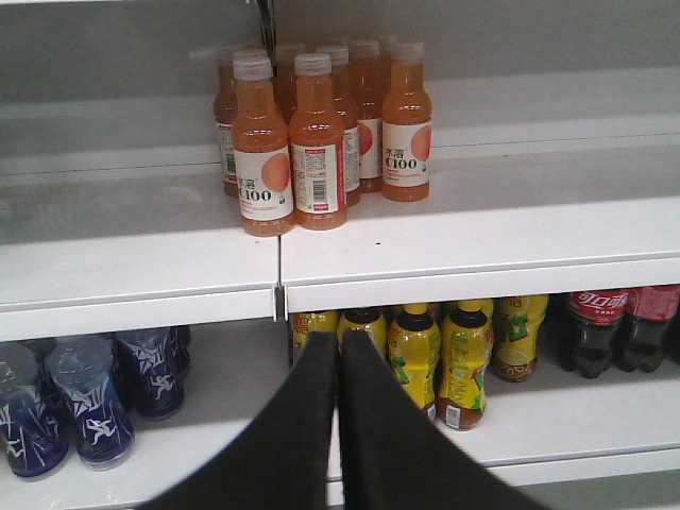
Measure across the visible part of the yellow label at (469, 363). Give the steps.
Real size ~ 5.4 cm
Opposite edges: (442, 360), (486, 366)
Size in pixels = sqrt((486 - 442)**2 + (366 - 360)**2) = 44 px
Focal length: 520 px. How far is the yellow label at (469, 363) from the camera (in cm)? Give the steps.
Depth = focal length * real size / size in pixels = 520 * 5.4 / 44 = 63.8 cm
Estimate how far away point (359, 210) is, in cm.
68.1
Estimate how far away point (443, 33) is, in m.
0.768
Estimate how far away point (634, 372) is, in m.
0.818
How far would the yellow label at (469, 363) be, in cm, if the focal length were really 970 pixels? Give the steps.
Depth = focal length * real size / size in pixels = 970 * 5.4 / 44 = 119.0 cm
